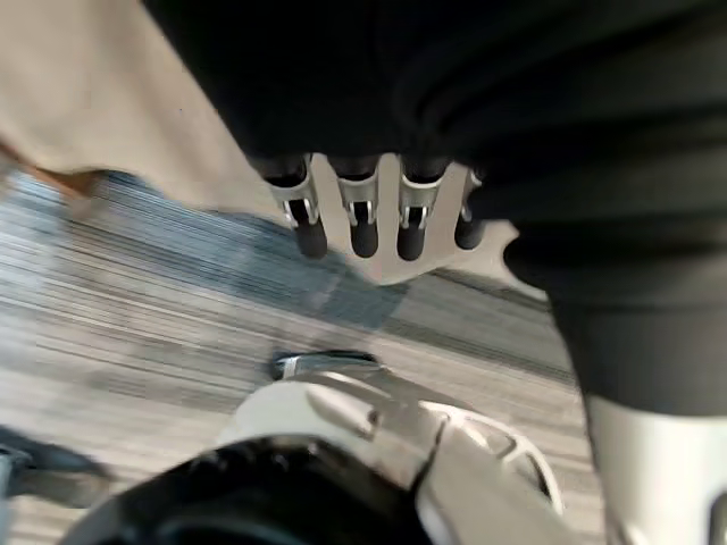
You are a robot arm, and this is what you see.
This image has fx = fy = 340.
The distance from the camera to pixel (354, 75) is 63 millimeters.
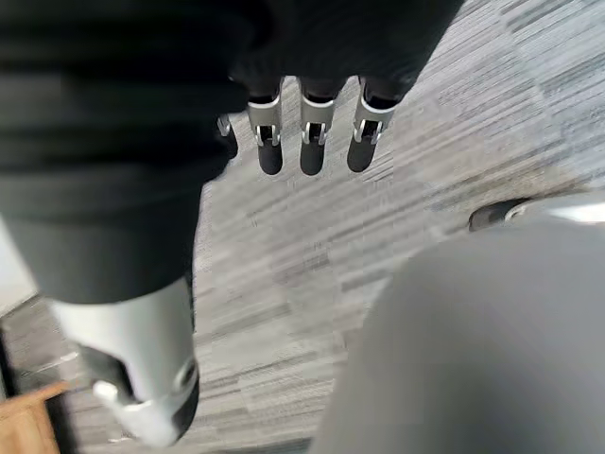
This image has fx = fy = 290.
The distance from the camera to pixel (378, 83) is 100 millimeters.
